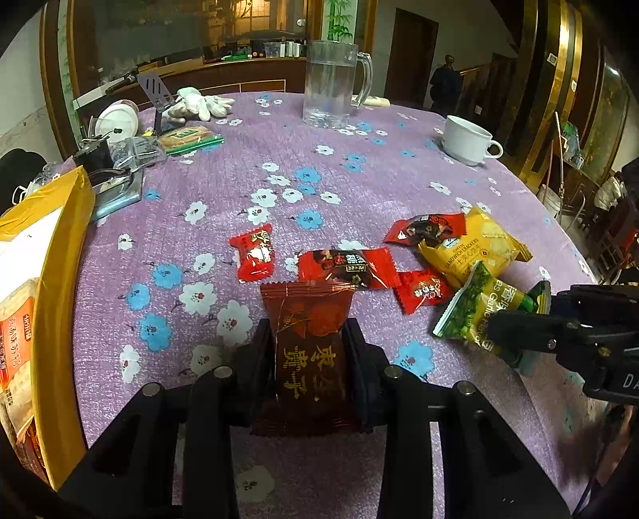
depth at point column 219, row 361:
11.5 centimetres
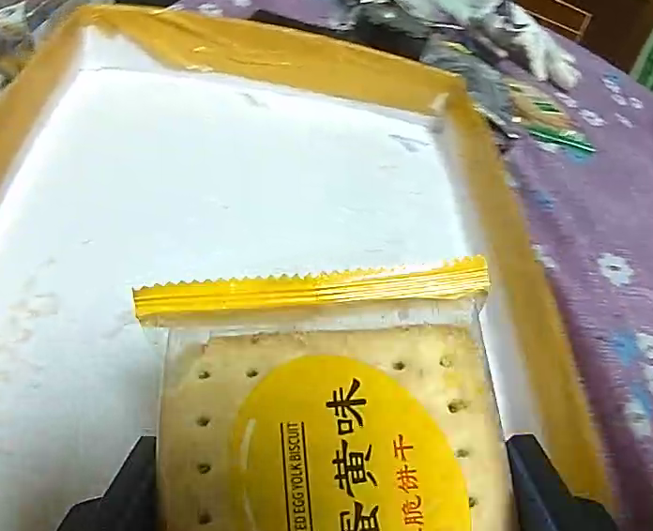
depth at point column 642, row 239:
37.4 centimetres
